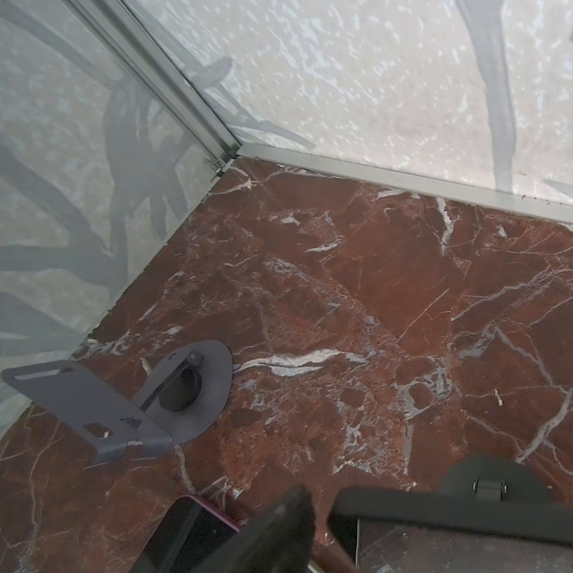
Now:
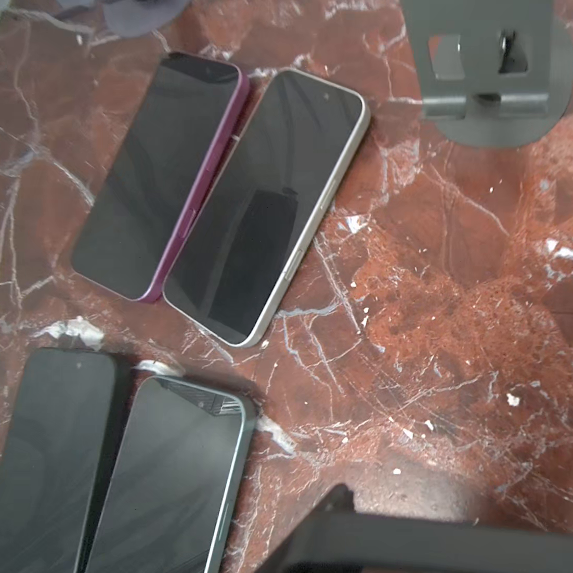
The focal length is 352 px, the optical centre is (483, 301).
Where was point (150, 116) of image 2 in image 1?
[147, 571]
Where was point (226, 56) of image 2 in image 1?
[236, 494]
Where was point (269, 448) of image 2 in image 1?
out of view
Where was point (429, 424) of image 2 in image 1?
out of view
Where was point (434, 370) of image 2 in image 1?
out of view
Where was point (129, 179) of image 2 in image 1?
out of view
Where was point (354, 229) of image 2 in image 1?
out of view
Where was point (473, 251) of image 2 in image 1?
out of view
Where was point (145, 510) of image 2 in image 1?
out of view
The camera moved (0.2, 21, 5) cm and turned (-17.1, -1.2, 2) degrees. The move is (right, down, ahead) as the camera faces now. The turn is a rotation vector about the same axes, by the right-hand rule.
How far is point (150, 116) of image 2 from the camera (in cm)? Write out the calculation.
Match in image 1: (147, 571)
Lens distortion: small, but non-square pixels can throw off triangulation
Estimated depth ≈ 22.6 cm
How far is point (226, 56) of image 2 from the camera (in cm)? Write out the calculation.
Match in image 1: (236, 494)
Lens distortion: small, but non-square pixels can throw off triangulation
Estimated depth ≈ 23.7 cm
